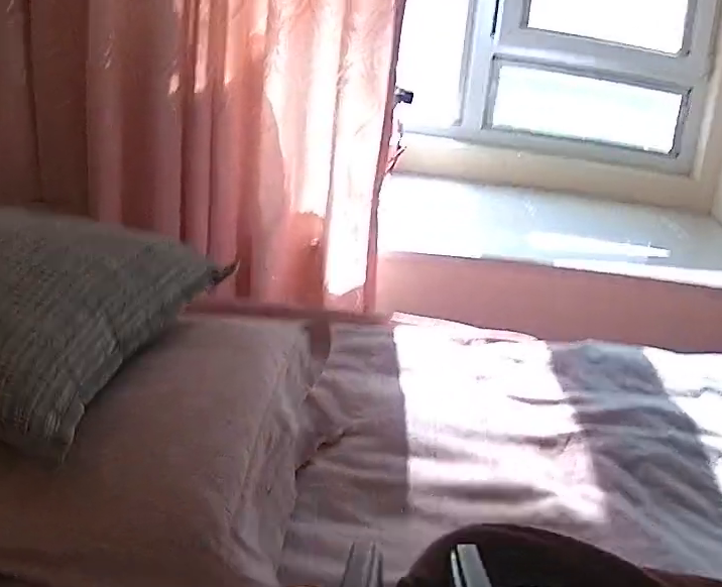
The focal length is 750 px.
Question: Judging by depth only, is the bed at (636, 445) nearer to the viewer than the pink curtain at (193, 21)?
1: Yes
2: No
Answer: 1

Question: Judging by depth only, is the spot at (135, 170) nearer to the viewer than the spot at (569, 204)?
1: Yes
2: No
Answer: 1

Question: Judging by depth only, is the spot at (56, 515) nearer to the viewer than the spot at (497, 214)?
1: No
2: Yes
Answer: 2

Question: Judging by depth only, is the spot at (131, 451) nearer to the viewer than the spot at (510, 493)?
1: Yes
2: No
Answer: 1

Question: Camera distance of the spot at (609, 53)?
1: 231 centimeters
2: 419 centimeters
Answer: 1

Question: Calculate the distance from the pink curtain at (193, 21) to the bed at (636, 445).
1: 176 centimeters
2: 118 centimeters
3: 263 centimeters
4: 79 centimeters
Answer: 2

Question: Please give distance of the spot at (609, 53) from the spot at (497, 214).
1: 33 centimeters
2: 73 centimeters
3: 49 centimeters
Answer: 2

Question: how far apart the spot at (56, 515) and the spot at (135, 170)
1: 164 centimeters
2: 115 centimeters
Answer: 2

